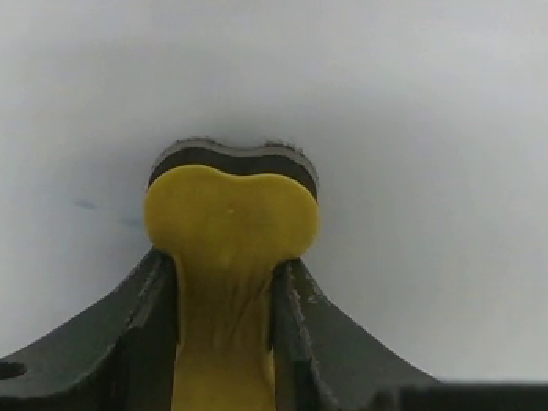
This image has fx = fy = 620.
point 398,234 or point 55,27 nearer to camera Point 55,27 is closest.
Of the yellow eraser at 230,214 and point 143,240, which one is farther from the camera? My answer is point 143,240.
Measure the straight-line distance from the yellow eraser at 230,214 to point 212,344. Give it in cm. I'd say 3.3 centimeters.
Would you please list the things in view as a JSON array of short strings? ["yellow eraser-like object with dark and grey layers", "dark gripper fingers", "pale surface", "faint blue marks"]
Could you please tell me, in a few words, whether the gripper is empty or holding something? Holding something.
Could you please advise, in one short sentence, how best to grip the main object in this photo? Grip it gently by its narrow middle section, below the wider rounded end.
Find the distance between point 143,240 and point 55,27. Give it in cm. Around 5.5 centimeters.
